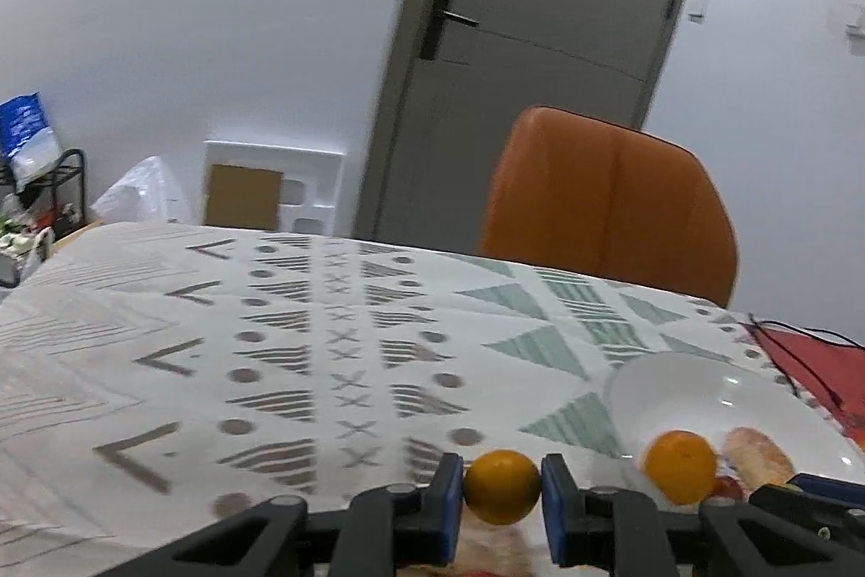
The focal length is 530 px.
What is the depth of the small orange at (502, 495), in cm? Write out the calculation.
Real size: about 2.1 cm
Edges: (502, 449), (502, 525)
Apparent size = 525 - 449 = 76 px
Depth = focal length * real size / apparent size = 530 * 2.1 / 76 = 14.6 cm
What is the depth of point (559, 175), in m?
0.73
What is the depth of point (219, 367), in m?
0.27
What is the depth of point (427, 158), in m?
1.59
